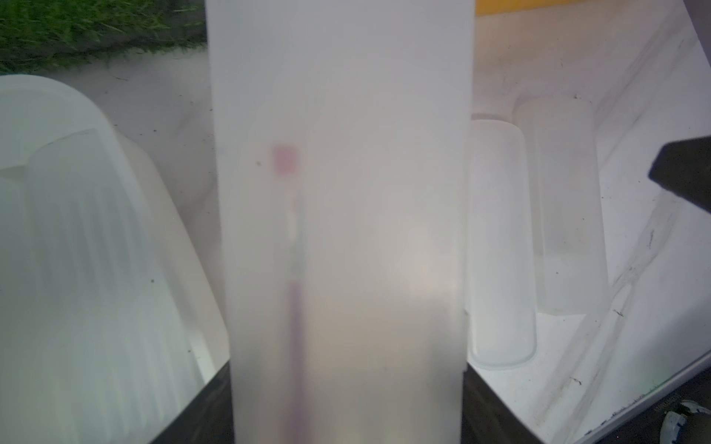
I need to know which of the spot at (x=280, y=406) and the spot at (x=471, y=260) is farther from the camera. Answer in JSON.
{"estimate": "spot at (x=471, y=260)"}
I need to know which of the spot at (x=76, y=32) and the spot at (x=601, y=255) is farther from the camera. Answer in JSON.
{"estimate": "spot at (x=601, y=255)"}
I need to know which of the spot at (x=580, y=331) and the spot at (x=110, y=208) is farther from the camera. Answer in JSON.
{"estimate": "spot at (x=580, y=331)"}
Range to the spot at (x=482, y=202) in cm? Answer in JSON.
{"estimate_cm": 25.1}
What distance separates the spot at (x=482, y=202) from the spot at (x=76, y=32) in cm? Answer in JSON.
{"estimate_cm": 37.6}
Find the distance between the spot at (x=471, y=260) and the spot at (x=110, y=208). Measure in cm. Answer in JSON.
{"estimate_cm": 30.9}
how far away is the spot at (x=601, y=255) from the spot at (x=280, y=406)
Measure in cm. Answer in JSON.
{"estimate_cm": 34.0}
